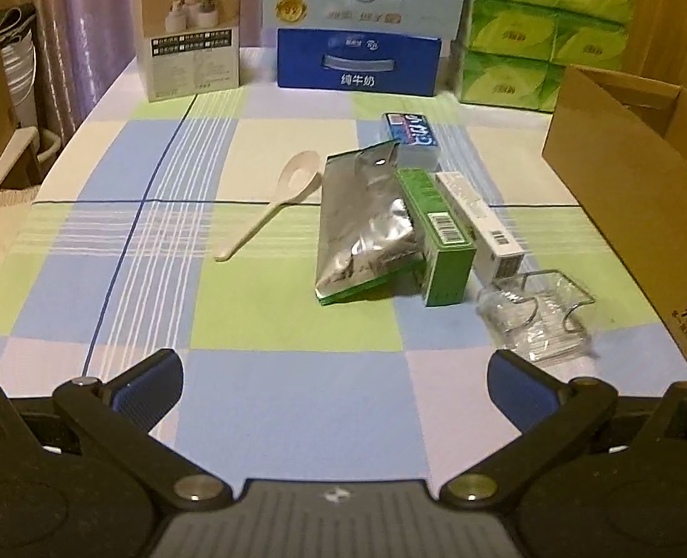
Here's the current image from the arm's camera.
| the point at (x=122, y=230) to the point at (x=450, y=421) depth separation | 10.2 cm |
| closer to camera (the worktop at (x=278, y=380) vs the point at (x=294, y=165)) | the worktop at (x=278, y=380) |
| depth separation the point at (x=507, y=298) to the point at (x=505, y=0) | 17.6 cm |
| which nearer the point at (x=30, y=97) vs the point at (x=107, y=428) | the point at (x=107, y=428) |
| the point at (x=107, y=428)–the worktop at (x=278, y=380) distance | 22.1 cm |
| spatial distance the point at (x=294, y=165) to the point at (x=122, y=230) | 17.6 cm |
